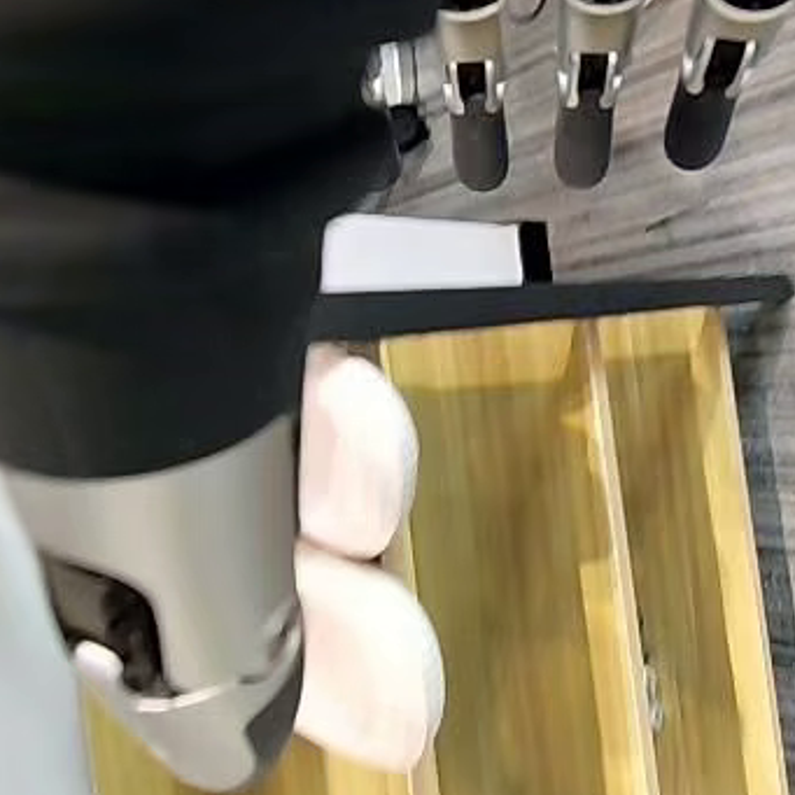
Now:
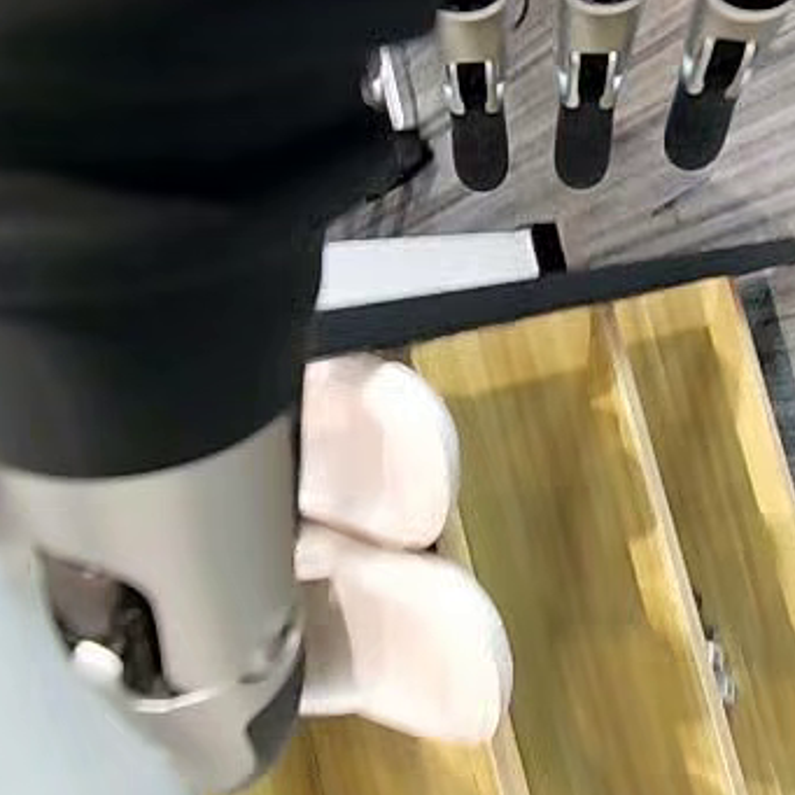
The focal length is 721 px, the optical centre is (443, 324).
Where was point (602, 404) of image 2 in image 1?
[572, 420]
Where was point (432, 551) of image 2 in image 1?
[376, 563]
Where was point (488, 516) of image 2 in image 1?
[437, 515]
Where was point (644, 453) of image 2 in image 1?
[609, 475]
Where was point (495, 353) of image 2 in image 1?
[467, 352]
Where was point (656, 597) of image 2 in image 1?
[600, 623]
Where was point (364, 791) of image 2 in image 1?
[278, 782]
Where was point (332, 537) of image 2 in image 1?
hidden
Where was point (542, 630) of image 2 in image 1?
[480, 639]
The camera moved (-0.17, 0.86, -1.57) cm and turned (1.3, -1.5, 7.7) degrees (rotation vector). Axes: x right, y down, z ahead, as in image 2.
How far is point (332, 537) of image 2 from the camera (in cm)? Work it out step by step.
Match in image 1: hidden, so can't triangulate
Depth ≈ 39.3 cm
